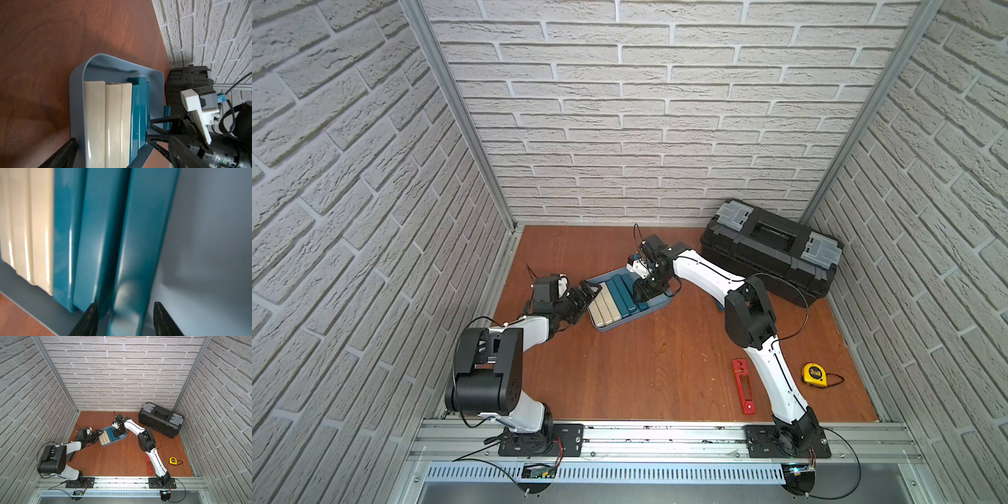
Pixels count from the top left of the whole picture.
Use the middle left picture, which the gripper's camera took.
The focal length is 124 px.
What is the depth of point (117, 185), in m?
0.080
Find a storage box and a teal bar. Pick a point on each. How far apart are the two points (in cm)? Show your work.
Storage box: pixel (223, 226), depth ≈ 9.0 cm
Teal bar: pixel (139, 246), depth ≈ 7.7 cm
Difference in the image plane ≈ 6.3 cm
Depth difference = 9.0 − 7.7 = 1.3 cm
Distance = √(difference in the image plane² + depth difference²) = √(6.3² + 1.3²) = 6.4 cm
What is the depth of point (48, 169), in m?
0.096
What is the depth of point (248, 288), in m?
0.091
